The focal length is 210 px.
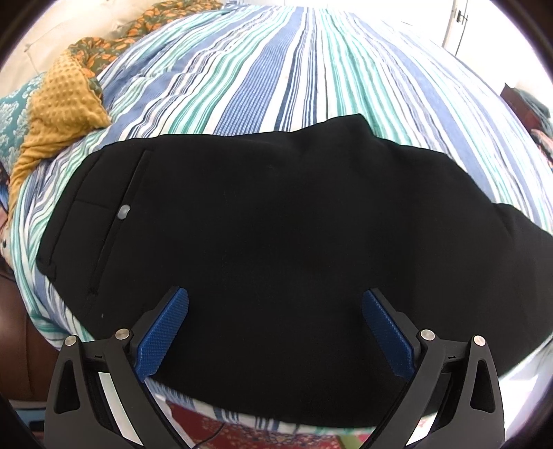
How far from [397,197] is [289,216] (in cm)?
9.3

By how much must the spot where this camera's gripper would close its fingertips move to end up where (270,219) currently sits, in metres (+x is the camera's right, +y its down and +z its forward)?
(-0.002, -0.041, 0.012)

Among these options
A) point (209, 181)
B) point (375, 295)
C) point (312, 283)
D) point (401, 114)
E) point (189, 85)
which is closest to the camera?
point (375, 295)

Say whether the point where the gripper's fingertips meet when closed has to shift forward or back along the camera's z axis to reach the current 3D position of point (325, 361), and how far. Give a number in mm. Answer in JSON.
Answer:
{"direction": "back", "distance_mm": 30}

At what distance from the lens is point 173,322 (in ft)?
0.299

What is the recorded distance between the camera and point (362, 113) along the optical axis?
227 mm

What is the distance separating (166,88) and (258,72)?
0.166 meters

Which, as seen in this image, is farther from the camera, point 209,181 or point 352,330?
point 209,181

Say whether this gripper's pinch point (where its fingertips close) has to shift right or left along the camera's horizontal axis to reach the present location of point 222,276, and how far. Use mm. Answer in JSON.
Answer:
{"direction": "left", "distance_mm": 32}

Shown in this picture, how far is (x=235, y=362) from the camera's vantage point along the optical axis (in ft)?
0.334

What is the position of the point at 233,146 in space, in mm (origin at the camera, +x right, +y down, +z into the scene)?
(-33, -67, 164)

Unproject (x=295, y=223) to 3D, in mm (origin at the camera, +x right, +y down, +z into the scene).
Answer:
(14, -3, 141)

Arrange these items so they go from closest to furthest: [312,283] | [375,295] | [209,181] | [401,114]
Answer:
[375,295] < [312,283] < [209,181] < [401,114]

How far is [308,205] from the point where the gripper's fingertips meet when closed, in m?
0.059

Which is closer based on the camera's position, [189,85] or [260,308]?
[260,308]

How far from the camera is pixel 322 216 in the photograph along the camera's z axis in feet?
0.473

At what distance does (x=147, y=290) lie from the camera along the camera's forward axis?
0.118 m

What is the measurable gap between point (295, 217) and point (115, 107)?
1.425 ft

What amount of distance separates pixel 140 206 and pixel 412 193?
22.5cm

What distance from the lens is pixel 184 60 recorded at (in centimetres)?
33.8

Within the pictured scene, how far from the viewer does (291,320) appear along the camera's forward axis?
0.372ft

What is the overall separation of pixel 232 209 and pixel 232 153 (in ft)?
0.164

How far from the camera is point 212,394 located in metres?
0.092

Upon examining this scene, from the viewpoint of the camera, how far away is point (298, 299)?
11.9cm

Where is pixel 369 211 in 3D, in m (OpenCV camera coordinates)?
(0.071, -0.013, 0.147)

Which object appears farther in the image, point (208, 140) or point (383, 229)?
point (208, 140)

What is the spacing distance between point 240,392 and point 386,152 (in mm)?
227
